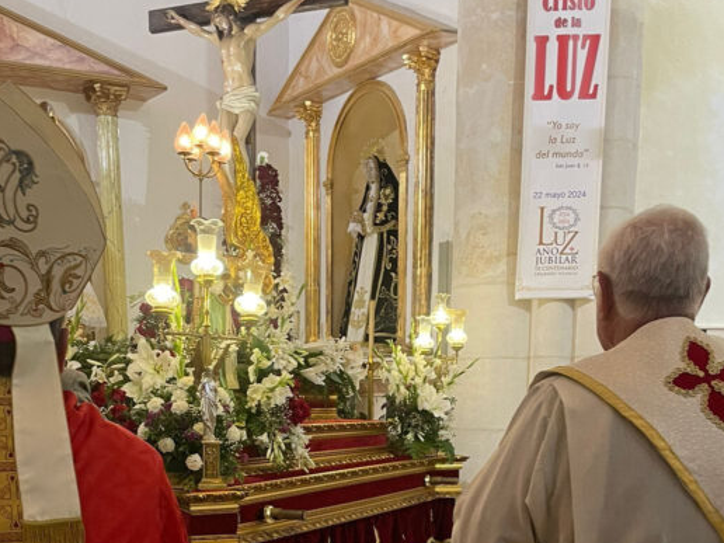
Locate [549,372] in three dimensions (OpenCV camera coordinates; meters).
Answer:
(0.41, 0.22, 1.59)

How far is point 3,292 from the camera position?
134 cm

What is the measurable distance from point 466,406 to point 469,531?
4340 millimetres

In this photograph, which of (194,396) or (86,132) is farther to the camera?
(86,132)

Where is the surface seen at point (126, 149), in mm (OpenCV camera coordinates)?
(-2890, -1495, 8807)

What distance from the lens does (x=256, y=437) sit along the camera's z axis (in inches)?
138

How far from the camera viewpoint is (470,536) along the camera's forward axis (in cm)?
155

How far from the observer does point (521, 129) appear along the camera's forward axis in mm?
5767

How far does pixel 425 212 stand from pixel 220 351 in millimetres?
4164

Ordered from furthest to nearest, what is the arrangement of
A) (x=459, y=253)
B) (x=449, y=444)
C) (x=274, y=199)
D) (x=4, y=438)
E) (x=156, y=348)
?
(x=274, y=199) > (x=459, y=253) > (x=449, y=444) > (x=156, y=348) > (x=4, y=438)

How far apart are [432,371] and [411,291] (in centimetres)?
267

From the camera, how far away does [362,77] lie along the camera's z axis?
28.3 feet

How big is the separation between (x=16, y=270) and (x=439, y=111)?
266 inches

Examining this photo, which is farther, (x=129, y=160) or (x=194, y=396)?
(x=129, y=160)

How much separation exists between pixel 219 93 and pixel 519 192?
5.46 meters

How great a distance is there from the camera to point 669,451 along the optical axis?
4.79 feet

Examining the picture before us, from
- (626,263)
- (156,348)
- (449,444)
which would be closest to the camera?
(626,263)

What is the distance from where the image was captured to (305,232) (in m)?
9.54

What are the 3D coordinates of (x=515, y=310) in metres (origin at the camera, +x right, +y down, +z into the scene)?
(1.20, 0.31, 5.72)

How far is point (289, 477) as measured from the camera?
12.1ft

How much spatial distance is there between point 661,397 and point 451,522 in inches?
147

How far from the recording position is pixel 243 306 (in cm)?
351

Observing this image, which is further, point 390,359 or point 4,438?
point 390,359
